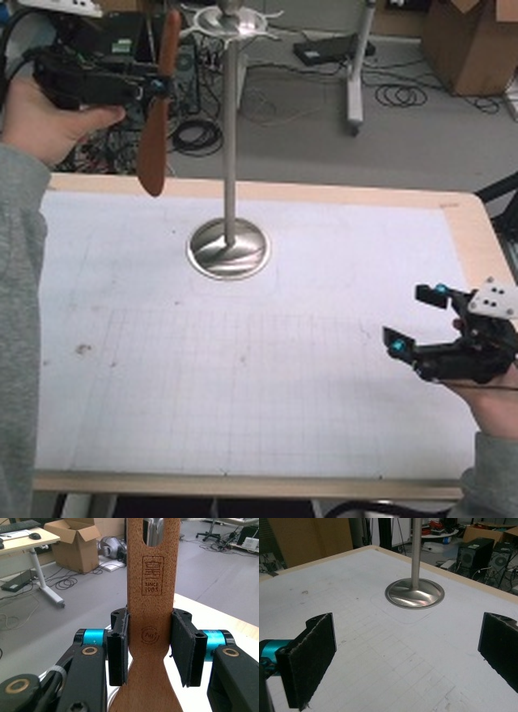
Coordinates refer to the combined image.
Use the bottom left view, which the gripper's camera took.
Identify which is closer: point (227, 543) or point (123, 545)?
point (123, 545)

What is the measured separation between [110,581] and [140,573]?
6.900 feet

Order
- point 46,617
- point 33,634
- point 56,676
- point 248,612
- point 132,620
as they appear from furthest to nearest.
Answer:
point 248,612 > point 46,617 > point 33,634 > point 132,620 > point 56,676

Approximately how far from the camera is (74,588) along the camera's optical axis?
199.2 cm

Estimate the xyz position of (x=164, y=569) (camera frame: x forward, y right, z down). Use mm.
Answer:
(86, 17, -23)

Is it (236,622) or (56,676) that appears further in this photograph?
(236,622)

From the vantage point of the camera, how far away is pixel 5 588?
192.3 centimetres

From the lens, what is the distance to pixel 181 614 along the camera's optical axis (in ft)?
0.304

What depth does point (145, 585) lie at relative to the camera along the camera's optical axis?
0.087 meters

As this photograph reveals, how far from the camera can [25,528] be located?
145.0 cm

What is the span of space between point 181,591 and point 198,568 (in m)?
0.739

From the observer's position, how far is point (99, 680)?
5.5 cm

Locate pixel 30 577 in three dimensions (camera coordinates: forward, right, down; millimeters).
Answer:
(2097, -1177, -447)

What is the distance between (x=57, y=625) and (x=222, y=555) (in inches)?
112.18

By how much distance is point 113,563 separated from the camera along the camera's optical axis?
2462mm

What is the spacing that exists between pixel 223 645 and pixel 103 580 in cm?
214.4

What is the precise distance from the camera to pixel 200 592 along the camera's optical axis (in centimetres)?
202.2
